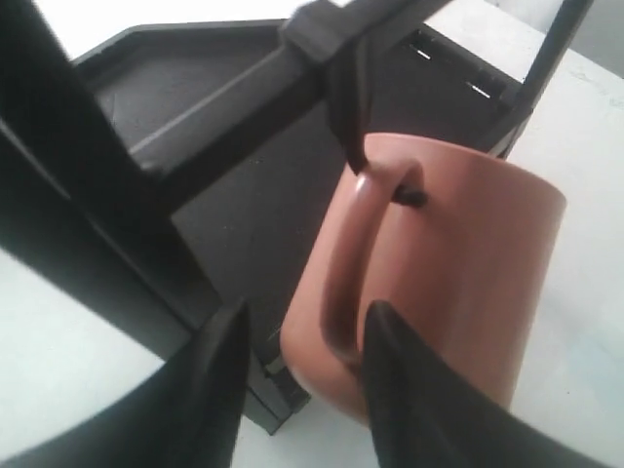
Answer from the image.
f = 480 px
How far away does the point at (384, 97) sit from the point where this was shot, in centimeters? From where the picture was taken, the point at (384, 97) is about 30 centimeters away.
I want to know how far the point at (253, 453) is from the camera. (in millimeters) The z-distance from the camera to the point at (253, 453) is 351 millimeters.
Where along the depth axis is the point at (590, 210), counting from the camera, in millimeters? The distance from the camera to the point at (590, 210) is 439 millimeters.
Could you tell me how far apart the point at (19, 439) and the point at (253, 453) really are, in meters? From the point at (19, 439) to the point at (253, 453) it is 0.18 meters.
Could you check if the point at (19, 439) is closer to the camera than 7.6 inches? no
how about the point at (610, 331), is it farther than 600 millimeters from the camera no
